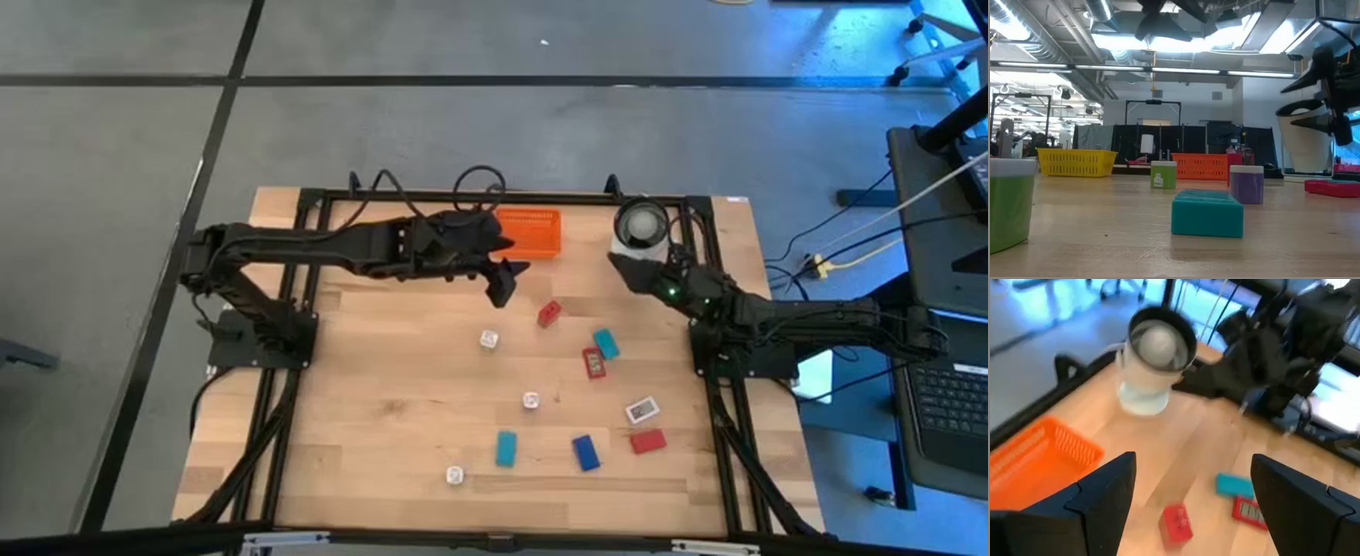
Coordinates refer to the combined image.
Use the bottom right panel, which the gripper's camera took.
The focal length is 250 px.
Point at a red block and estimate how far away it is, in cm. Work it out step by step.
Position in the image: (1176, 521)
Opposite edges: (1162, 525), (1189, 523)
Apparent span = sqrt((1189 - 1162)^2 + (525 - 523)^2) = 27 px
Actual span: about 3.5 cm
Distance from the camera = focal length * actual span / apparent span = 250 * 3.5 / 27 = 32.4 cm
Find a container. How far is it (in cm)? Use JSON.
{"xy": [1153, 364], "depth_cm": 38.9}
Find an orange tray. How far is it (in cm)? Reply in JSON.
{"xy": [1021, 464], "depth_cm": 35.9}
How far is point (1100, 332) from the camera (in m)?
2.174
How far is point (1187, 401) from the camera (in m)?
0.543
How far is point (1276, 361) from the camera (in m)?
0.271
